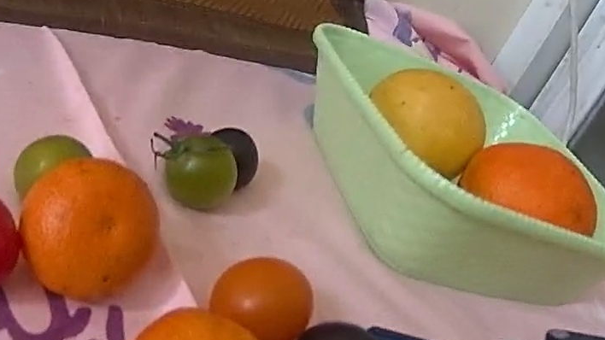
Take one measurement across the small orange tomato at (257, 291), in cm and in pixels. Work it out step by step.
Actual size ≈ 3.1 cm
Edges: (225, 268), (306, 327)
Size in the image = √((306 - 225)² + (327 - 268)²) = 100 px
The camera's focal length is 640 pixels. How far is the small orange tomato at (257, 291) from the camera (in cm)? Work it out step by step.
Depth = focal length × actual size / size in the image = 640 × 3.1 / 100 = 19.8 cm
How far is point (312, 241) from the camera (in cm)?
26.2
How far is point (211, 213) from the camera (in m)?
0.250
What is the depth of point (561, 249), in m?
0.256
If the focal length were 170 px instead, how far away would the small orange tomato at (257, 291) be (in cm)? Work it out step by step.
Depth = focal length × actual size / size in the image = 170 × 3.1 / 100 = 5.3 cm
